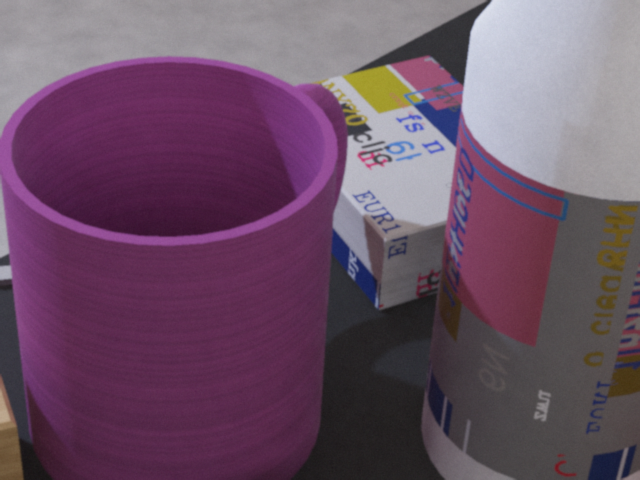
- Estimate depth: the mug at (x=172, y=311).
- 0.318 m
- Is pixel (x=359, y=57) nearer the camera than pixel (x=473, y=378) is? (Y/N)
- N
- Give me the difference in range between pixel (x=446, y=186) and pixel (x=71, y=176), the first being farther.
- 0.064 m
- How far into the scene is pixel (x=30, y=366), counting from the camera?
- 0.354 m
